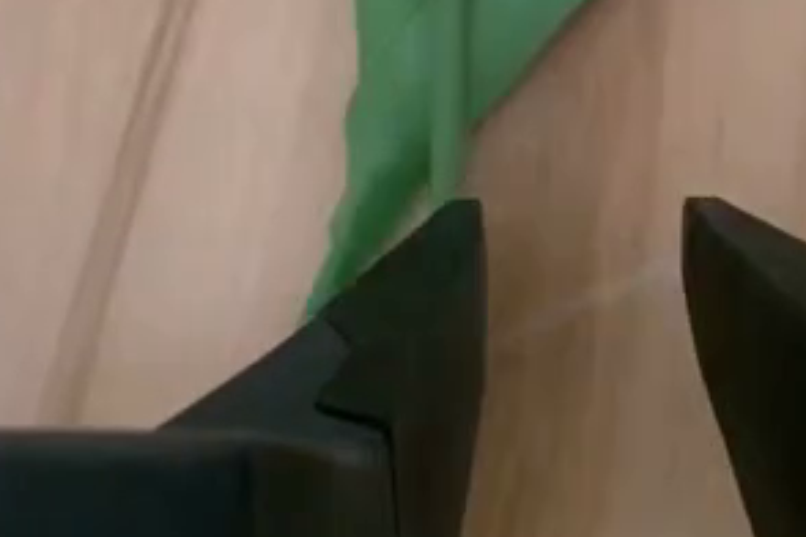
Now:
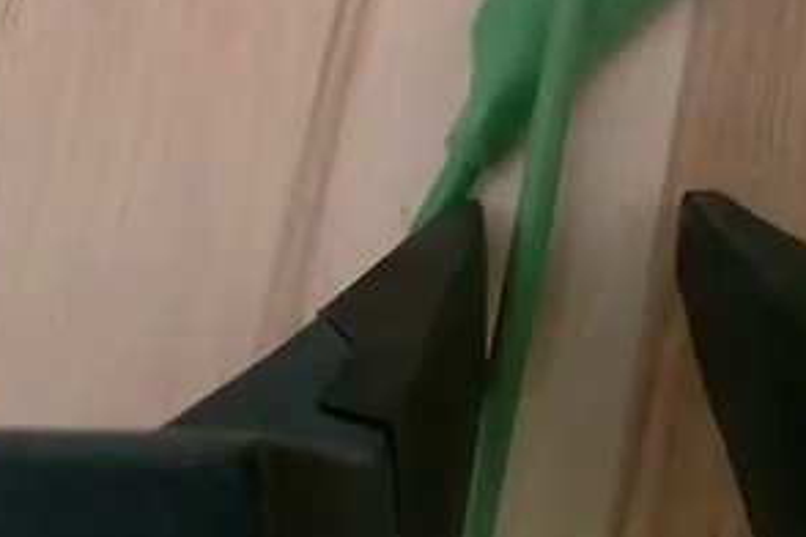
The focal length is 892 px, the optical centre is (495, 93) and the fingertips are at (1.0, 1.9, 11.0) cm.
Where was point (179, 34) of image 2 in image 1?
out of view
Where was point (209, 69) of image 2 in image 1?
[18, 101]
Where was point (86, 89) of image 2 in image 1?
out of view
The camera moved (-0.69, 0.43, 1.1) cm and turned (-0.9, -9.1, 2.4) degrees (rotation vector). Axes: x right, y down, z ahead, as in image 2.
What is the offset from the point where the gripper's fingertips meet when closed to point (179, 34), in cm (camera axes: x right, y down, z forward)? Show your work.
Match in image 1: out of view, so can't triangulate
Depth ≈ 12.2 cm
Right of the camera = (x − centre x) × depth / focal length = (179 − 495) × 12.2 / 892 = -4.3 cm
Down from the camera = (y − centre y) × depth / focal length = (34 − 93) × 12.2 / 892 = -0.8 cm
Offset = (right, down, depth) − fingertips = (-4.3, -0.8, 12.2) − (1.0, 1.9, 11.0) = (-5.3, -2.7, 1.2) cm
Between the fingers? no
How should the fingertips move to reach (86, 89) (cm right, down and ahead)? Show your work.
Match in image 1: out of view, so can't triangulate
Depth ≈ 12.2 cm
Right of the camera = (x − centre x) × depth / focal length = (86 − 495) × 12.2 / 892 = -5.6 cm
Down from the camera = (y − centre y) × depth / focal length = (89 − 93) × 12.2 / 892 = -0.1 cm
Offset = (right, down, depth) − fingertips = (-5.6, -0.1, 12.2) − (1.0, 1.9, 11.0) = (-6.6, -2.0, 1.2) cm
Between the fingers? no
